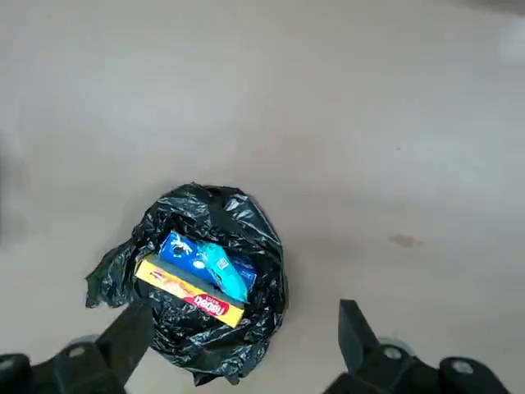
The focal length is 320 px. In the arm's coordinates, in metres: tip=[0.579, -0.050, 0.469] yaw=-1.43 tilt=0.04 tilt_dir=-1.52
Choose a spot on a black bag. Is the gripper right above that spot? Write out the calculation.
Black bag: pixel (221, 215)
Going straight down, the gripper lands at: (254, 196)
Gap right in the picture ≈ -0.054 m
Gap up in the picture ≈ -0.023 m
Picture right, in the arm's axes = (cos(yaw), sin(yaw)) = (cos(-1.43), sin(-1.43)) = (0.140, -0.990)
Picture up, in the arm's axes = (-sin(yaw), cos(yaw)) = (0.990, 0.140)
Move = gap right × picture right + gap up × picture up = -0.054 × (0.140, -0.990) + (-0.023) × (0.990, 0.140) = (-0.030, 0.050) m
Target = tip + move = (0.579, -0.050) + (-0.030, 0.050) = (0.549, 0.000) m
Distance to move = √((-0.030)² + 0.050²) = 0.058 m
Lined up (within 0.02 m)? 0.058 ≥ 0.02, so no
